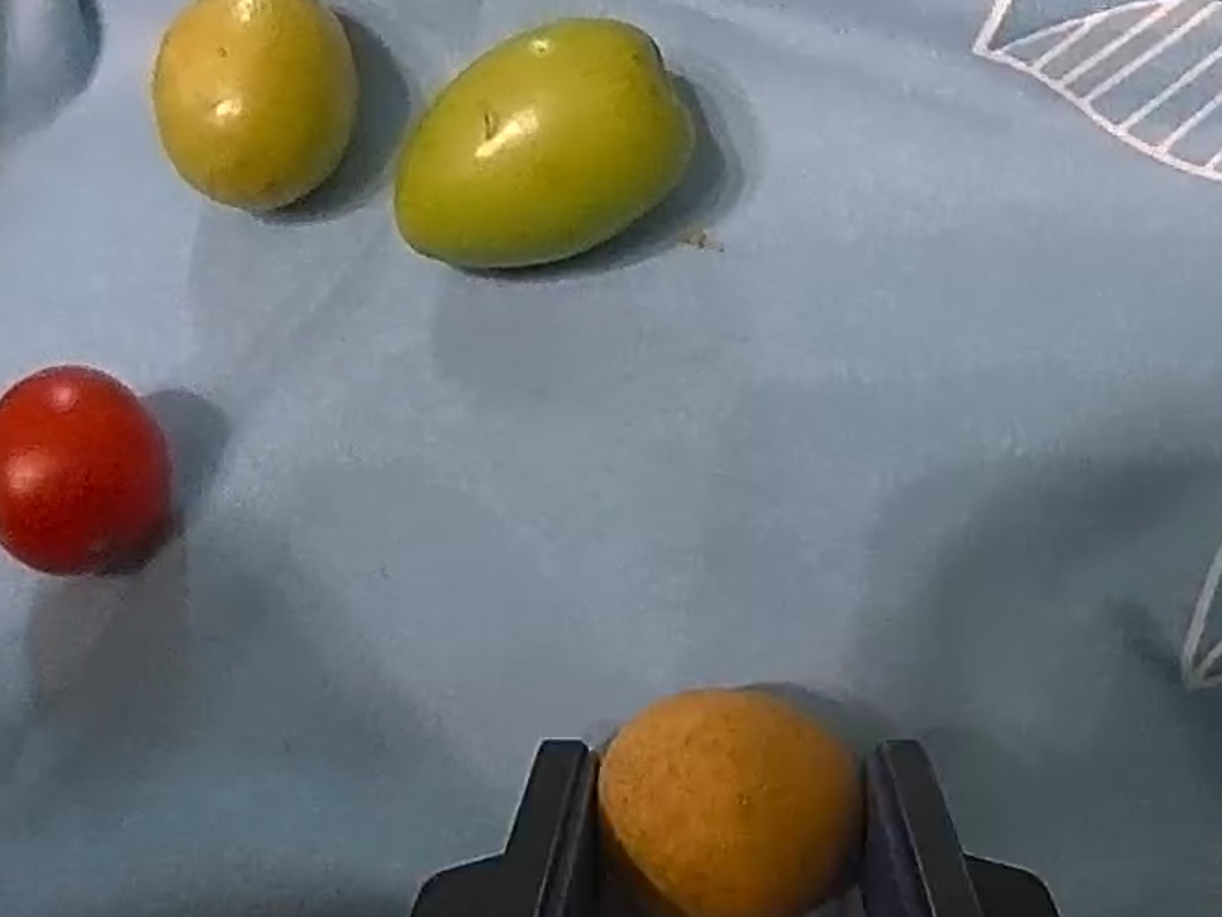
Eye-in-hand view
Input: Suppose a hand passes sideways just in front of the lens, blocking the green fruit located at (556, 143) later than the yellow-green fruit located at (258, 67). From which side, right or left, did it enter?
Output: left
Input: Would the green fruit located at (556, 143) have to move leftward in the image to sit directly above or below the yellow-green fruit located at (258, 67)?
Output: yes
